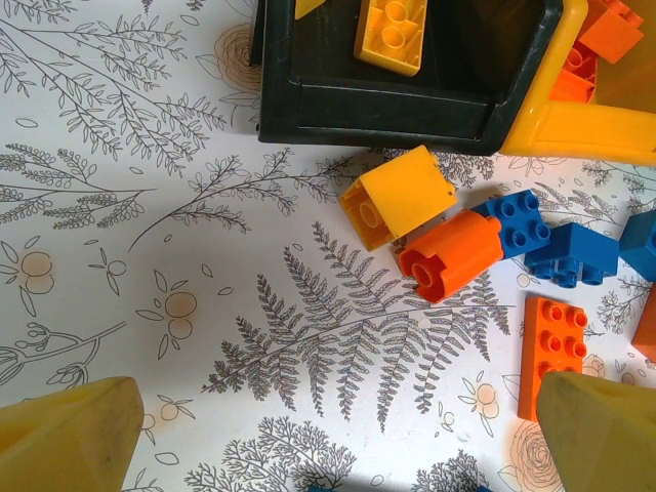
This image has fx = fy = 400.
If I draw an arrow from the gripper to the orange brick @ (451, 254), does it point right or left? Right
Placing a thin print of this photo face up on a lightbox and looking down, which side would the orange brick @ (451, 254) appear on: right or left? Right
